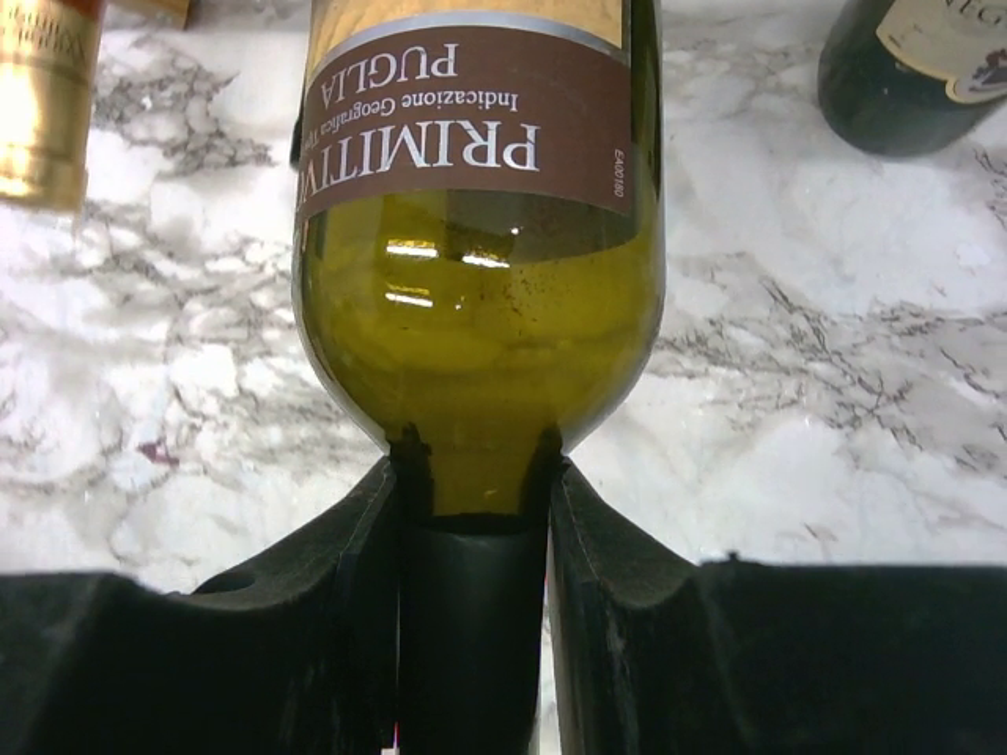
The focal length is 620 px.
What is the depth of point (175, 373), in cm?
33.5
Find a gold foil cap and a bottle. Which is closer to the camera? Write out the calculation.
Gold foil cap: pixel (51, 38), depth: about 18.9 cm
Bottle: pixel (480, 239), depth: about 9.4 cm
Comparison: 9.4 < 18.9
Closer to the camera: bottle
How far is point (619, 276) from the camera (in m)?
0.10
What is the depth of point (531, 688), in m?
0.12
